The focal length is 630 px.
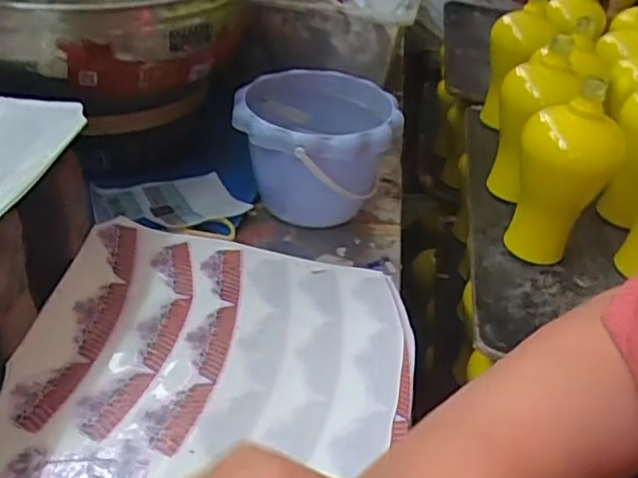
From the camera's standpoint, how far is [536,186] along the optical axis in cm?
65.6

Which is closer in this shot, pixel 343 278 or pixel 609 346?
pixel 609 346

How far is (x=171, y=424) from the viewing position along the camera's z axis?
41.8 cm

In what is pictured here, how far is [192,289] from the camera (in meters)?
0.531

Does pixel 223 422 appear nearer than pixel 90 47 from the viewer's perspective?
Yes

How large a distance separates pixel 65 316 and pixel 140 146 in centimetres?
22.7

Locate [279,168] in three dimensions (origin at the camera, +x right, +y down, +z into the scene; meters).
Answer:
(-0.035, -0.063, 0.559)

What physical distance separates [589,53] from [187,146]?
1.834 feet

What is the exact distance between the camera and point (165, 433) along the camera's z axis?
41.1 centimetres

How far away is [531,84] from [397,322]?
400 mm

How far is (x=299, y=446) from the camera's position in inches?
16.41

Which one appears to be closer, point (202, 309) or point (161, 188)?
point (202, 309)

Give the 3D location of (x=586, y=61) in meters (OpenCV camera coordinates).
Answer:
(0.353, -0.234, 0.825)

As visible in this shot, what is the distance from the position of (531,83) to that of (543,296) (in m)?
0.262

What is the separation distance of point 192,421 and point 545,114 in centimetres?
48.3

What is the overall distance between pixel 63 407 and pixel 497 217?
0.587 metres

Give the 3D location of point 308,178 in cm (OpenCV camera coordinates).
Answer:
(-0.9, -5.3, 55.6)

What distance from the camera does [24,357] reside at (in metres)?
0.433

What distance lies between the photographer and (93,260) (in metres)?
0.510

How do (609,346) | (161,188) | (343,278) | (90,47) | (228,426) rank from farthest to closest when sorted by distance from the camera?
1. (161,188)
2. (343,278)
3. (90,47)
4. (228,426)
5. (609,346)

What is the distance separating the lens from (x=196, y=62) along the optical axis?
0.563 m

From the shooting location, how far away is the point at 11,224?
405mm

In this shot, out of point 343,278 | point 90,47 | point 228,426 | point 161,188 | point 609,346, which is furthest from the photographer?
point 161,188
